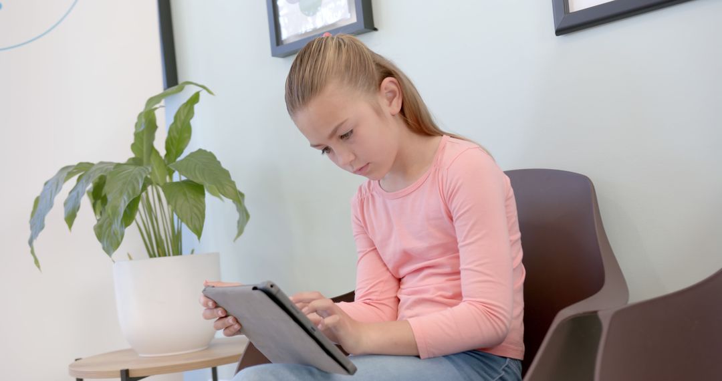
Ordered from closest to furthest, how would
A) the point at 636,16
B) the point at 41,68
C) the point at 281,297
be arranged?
the point at 281,297
the point at 636,16
the point at 41,68

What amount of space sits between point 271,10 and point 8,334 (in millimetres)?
1174

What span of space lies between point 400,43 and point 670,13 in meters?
0.64

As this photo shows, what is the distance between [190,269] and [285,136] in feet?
1.58

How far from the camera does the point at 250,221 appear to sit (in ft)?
6.96

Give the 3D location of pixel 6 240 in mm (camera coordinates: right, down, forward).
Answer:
(-1008, 142, 1944)

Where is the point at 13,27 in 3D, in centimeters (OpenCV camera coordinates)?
(-102, -48, 200)

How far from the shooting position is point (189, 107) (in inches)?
72.8

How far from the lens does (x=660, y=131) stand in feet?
4.36

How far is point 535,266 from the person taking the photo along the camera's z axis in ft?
4.35

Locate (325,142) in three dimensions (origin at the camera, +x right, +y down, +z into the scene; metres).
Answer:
(-0.06, -0.08, 1.13)

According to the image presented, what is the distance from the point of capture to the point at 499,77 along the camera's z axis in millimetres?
1540

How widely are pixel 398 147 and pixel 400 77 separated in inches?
4.8

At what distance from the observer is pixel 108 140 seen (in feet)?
6.95

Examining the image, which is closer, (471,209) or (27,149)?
(471,209)

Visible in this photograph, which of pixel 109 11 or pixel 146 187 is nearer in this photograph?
pixel 146 187

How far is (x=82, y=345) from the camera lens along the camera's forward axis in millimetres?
2016

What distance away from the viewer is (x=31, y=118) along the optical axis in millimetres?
2004

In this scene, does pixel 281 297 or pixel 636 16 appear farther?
pixel 636 16

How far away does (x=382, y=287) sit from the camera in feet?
4.23

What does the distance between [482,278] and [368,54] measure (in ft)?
1.39

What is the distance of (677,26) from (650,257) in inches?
17.7

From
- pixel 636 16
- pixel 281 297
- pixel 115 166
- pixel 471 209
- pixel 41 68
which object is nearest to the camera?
pixel 281 297
